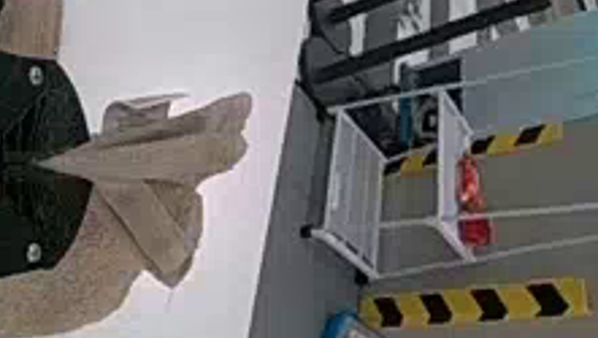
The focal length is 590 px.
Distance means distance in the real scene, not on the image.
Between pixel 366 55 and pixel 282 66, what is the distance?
163.8 cm

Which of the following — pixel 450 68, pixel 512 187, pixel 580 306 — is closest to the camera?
pixel 580 306

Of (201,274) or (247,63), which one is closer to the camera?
(201,274)

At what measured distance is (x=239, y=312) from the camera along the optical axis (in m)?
0.476

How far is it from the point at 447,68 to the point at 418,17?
97.3 centimetres

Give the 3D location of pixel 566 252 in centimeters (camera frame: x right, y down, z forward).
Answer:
(87.0, 27.3, 192.1)

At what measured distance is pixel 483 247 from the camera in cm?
206.4

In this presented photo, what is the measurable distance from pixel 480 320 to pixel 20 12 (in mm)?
1961

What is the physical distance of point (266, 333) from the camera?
1.786m

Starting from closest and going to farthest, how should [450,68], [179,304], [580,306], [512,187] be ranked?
[179,304]
[580,306]
[512,187]
[450,68]

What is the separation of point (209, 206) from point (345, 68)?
1.814 meters

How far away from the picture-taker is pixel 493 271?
2.025 metres

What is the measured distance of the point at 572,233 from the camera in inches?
76.48

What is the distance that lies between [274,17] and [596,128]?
6.052ft

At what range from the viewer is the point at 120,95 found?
42.1 cm

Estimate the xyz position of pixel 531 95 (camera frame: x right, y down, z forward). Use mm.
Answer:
(903, -285, 2288)

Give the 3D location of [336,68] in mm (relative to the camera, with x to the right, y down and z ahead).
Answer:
(142, -381, 2233)

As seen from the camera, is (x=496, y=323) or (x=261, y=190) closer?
(x=261, y=190)

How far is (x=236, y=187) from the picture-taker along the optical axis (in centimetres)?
50.7

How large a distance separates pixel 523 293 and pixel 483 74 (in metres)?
1.005

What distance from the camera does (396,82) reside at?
285.4cm

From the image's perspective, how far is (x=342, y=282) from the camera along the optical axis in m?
2.208
